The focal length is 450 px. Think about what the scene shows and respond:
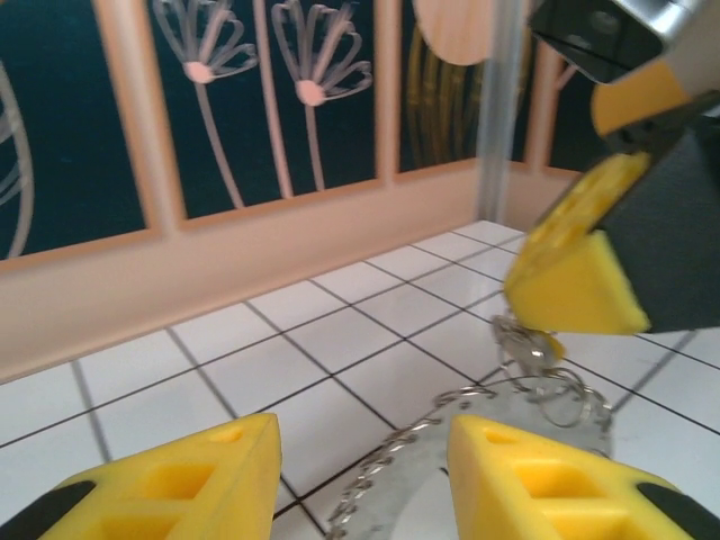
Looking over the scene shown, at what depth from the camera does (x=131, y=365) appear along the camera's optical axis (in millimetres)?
464

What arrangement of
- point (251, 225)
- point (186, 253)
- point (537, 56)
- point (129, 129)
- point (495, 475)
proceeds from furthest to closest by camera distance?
point (537, 56) > point (251, 225) > point (186, 253) > point (129, 129) > point (495, 475)

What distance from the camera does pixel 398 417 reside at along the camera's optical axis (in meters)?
0.39

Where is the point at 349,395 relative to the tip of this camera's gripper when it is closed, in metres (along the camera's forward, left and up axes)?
(0.321, 0.009, -0.080)

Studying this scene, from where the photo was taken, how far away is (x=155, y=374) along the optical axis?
1.475ft

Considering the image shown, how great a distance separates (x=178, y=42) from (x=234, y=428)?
1.682 feet

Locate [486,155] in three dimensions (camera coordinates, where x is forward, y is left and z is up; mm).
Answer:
(848, -246, 223)

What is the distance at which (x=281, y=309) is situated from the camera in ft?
1.85

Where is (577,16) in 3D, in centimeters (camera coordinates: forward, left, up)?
(14.0, -7.0, 8.2)

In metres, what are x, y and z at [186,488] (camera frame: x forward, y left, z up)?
(0.073, 0.029, -0.036)

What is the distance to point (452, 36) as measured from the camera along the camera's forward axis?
2.352ft

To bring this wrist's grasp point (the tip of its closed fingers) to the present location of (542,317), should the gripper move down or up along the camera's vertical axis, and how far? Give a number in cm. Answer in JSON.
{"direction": "up", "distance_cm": 1.9}

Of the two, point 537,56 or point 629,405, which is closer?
point 629,405

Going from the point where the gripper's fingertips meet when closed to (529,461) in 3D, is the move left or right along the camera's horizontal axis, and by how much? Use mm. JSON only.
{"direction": "right", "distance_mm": 26}

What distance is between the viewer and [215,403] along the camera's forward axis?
410mm

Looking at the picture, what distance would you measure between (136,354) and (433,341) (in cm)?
32.5

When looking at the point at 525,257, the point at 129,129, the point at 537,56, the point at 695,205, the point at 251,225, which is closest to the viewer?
the point at 695,205

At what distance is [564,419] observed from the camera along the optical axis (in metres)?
0.16

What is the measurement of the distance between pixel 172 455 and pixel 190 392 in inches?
15.17

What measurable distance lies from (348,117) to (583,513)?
63.9 cm

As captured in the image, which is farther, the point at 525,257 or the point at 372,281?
the point at 372,281

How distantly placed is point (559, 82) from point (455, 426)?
79.6 cm

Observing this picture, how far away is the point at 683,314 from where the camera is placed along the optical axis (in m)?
0.13

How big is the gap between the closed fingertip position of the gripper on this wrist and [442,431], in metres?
0.07

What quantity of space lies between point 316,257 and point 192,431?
13.89 inches

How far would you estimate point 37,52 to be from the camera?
1.343ft
